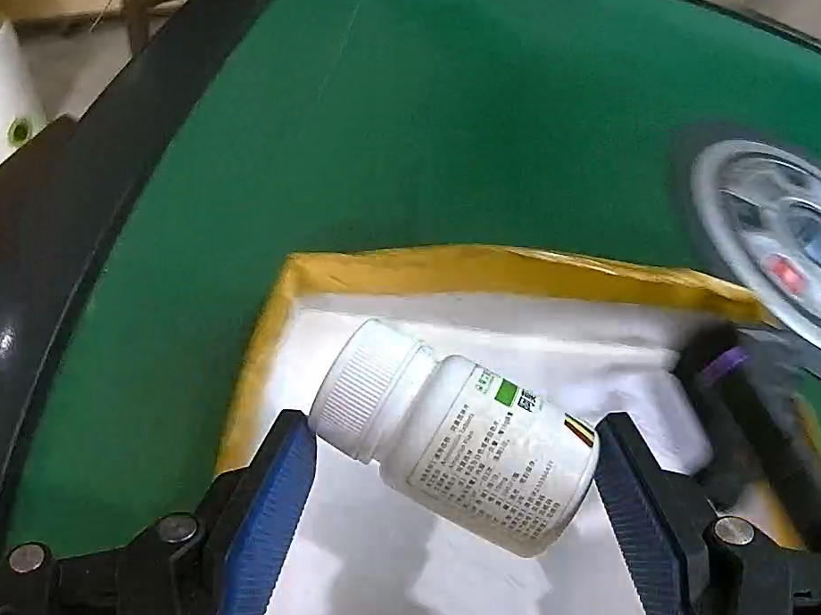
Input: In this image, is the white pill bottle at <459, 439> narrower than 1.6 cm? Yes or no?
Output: No
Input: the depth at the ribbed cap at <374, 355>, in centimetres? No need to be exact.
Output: 10 cm
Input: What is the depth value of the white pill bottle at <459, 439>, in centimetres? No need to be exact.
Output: 9 cm
